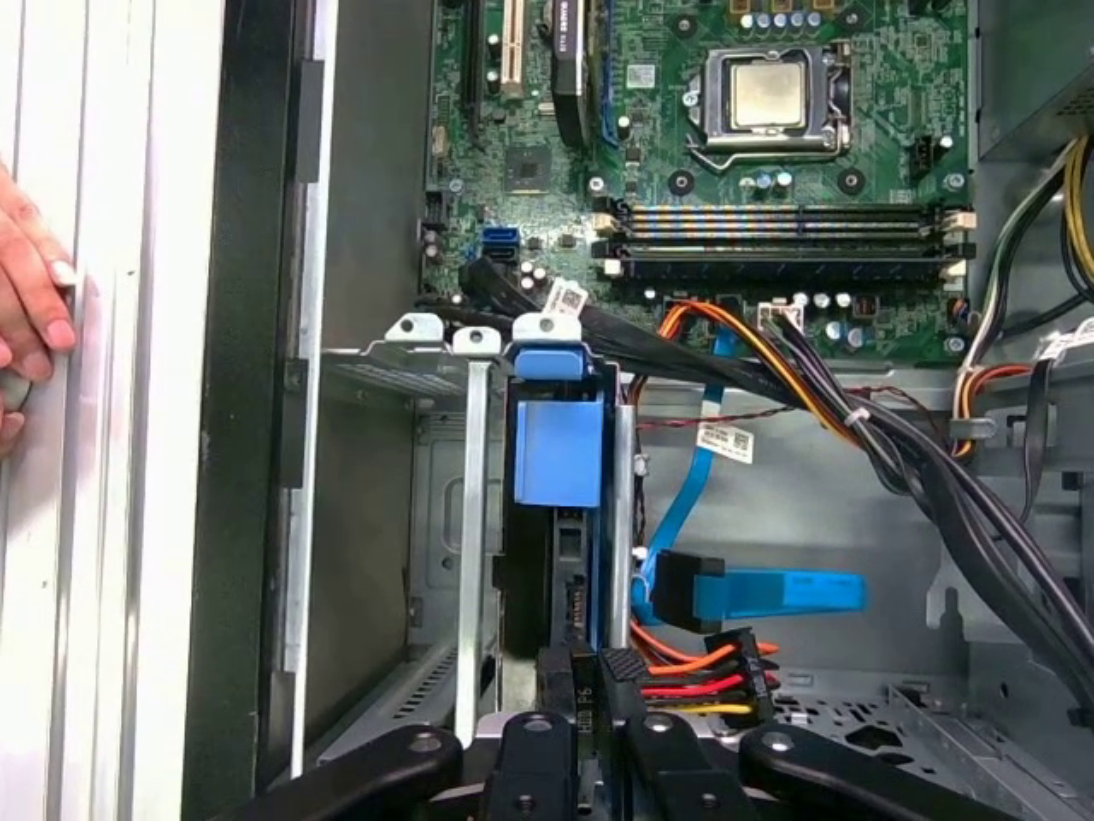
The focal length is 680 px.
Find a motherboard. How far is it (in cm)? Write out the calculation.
Location: (758, 158)
Edge pixels: (428, 183), (971, 183)
Apparent size = 971 - 428 = 543 px
True size ≈ 24.6 cm
Distance = focal length × true size / apparent size = 680 × 24.6 / 543 = 30.8 cm
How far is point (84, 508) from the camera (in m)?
0.358
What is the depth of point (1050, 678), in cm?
24.0
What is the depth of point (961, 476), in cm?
22.4
